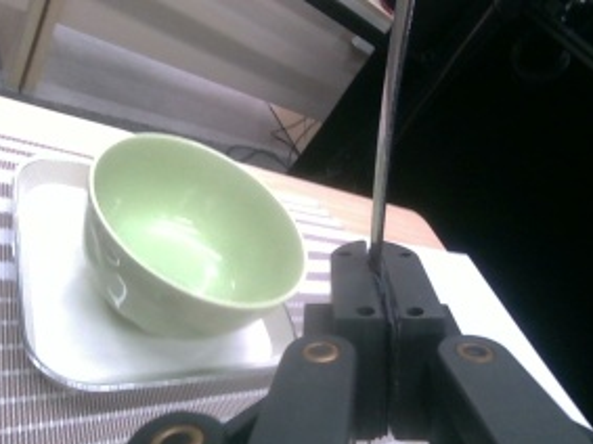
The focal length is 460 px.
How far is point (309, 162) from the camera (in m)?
1.538
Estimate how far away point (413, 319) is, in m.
0.078
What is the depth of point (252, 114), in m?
2.097
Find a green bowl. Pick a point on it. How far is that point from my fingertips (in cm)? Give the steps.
Where the fingertips would meet: pixel (366, 281), depth ≈ 11.4 cm
Green bowl: pixel (191, 241), depth ≈ 29.5 cm
Ahead = object depth − fingertip depth = 29.5 − 11.4 = 18.1 cm
Right of the fingertips ≈ -9.8 cm
Down from the fingertips ≈ -1.3 cm
Straight-line distance = √(ahead² + right² + down²) = √(18.1² + (-9.8)² + (-1.3)²) = 20.6 cm
